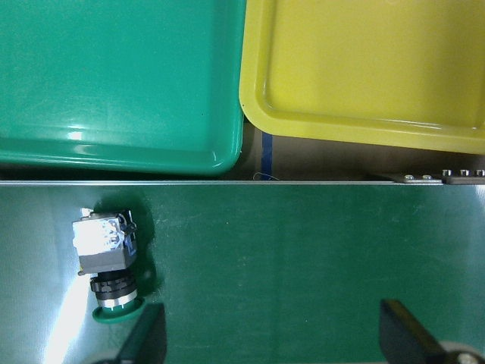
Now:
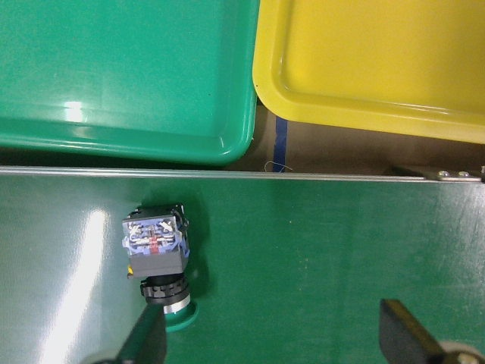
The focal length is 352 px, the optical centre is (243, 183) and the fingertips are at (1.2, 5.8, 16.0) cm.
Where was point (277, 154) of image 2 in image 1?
[264, 165]
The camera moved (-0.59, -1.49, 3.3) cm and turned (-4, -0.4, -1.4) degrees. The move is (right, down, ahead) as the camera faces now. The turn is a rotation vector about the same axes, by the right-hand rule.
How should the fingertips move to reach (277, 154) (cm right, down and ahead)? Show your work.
In image 1: (264, 165)
Lens distortion: small
Without the rotation = (264, 165) rotated by (4, 0.4, 1.4) degrees = (267, 141)
Parallax in y = 141 - 154 = -13 px
Pixels from centre = 141 - 183 = -42 px
Depth = (focal length · move down - pixels from centre · move ahead) / parallax = (352 · (-1.49) - (-42) · 3.3) / (-13) = (-524.48 - (-138.6)) / (-13) = -385.88 / (-13) = 29.7 cm
Right of the camera = (x - centre x) · depth / focal length = (277 - 243) · 29.7 / 352 = 2.9 cm
Down from the camera = (y - centre y) · depth / focal length = (154 - 183) · 29.7 / 352 = -2.4 cm
From the fingertips = (right, down, depth) - fingertips = (2.9, -2.4, 29.7) - (1.2, 5.8, 16.0) = (1.7, -8.2, 13.7) cm
If I closed now, would that point be between the fingertips? no
